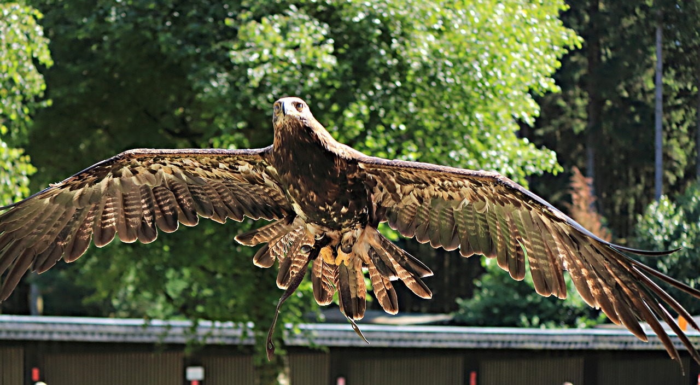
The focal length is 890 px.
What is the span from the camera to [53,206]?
618cm

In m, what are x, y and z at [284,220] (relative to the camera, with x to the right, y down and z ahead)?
(-0.42, 0.18, 5.77)

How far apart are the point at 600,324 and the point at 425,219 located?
1326cm

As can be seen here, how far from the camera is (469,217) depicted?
231 inches

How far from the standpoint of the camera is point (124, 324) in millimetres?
15602

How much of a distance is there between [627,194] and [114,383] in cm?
1742

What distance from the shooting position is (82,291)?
23953 mm

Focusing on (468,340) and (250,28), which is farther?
(468,340)

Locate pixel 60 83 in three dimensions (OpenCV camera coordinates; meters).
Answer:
(-4.48, -1.68, 13.73)

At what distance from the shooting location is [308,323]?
14.0 meters

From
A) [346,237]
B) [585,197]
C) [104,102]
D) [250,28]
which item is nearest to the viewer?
[346,237]

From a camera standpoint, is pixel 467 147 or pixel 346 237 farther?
pixel 467 147

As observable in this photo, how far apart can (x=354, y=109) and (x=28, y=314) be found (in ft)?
55.2

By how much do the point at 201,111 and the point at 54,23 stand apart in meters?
3.13

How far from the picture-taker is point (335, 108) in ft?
38.7

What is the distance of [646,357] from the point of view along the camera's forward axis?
1619cm

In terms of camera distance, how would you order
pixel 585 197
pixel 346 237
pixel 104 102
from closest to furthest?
1. pixel 346 237
2. pixel 104 102
3. pixel 585 197

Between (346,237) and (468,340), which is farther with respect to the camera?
(468,340)

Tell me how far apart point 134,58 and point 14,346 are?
6.09 m

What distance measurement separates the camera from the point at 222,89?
1181cm

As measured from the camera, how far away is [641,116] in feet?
86.8

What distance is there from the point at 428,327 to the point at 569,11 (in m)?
13.7

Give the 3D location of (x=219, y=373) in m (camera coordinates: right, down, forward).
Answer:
(-2.34, 3.24, 15.90)
